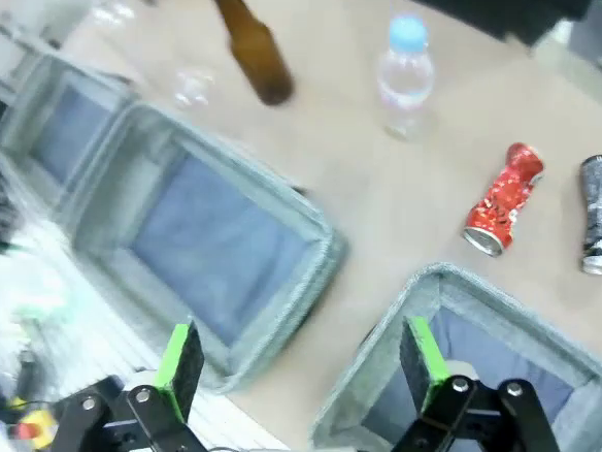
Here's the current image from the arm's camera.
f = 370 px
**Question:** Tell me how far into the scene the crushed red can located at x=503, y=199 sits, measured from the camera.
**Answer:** It's roughly 35.9 cm from the lens.

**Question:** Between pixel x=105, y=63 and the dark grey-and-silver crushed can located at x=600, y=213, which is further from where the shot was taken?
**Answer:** Pixel x=105, y=63 is the more distant one.

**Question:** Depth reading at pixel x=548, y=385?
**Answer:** 32.1 cm from the camera.

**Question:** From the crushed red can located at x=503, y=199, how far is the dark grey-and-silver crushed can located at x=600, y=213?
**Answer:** Around 12.3 cm.

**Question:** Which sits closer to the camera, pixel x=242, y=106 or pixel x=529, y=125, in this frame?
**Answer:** Closer: pixel x=529, y=125

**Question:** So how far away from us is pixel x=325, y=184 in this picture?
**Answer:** About 44.9 cm.

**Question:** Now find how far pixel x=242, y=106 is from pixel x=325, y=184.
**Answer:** Best guess: 17.0 cm.

